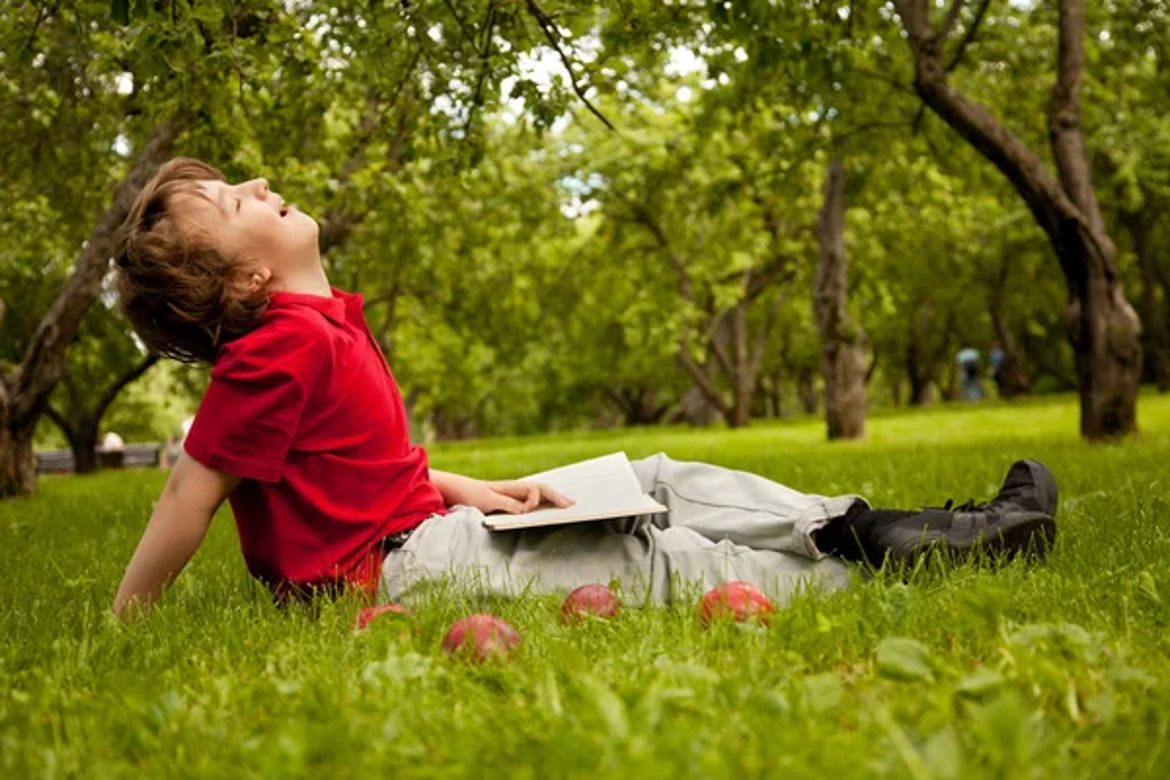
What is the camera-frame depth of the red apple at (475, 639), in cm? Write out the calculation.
Edges: (447, 630), (518, 644)
Real span parallel to the image plane ≈ 17.7 cm
Span in pixels = √((518 - 447)² + (644 - 630)²) = 72 px
Focal length ≈ 1010 px
Distance = focal length · real span / span in pixels = 1010 · 17.7 / 72 = 248.3 cm
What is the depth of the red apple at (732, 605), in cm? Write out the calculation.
Edges: (699, 608), (772, 603)
Real span parallel to the image plane ≈ 20.1 cm
Span in pixels = √((772 - 699)² + (608 - 603)²) = 73 px
Distance = focal length · real span / span in pixels = 1010 · 20.1 / 73 = 278.1 cm
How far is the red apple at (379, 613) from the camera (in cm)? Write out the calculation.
Edges: (355, 628), (408, 610)
Real span parallel to the image plane ≈ 16.1 cm
Span in pixels = √((408 - 355)² + (628 - 610)²) = 56 px
Distance = focal length · real span / span in pixels = 1010 · 16.1 / 56 = 290.4 cm
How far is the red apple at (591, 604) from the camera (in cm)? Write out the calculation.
Edges: (561, 605), (620, 602)
Real span parallel to the image plane ≈ 17.2 cm
Span in pixels = √((620 - 561)² + (605 - 602)²) = 59 px
Distance = focal length · real span / span in pixels = 1010 · 17.2 / 59 = 294.4 cm
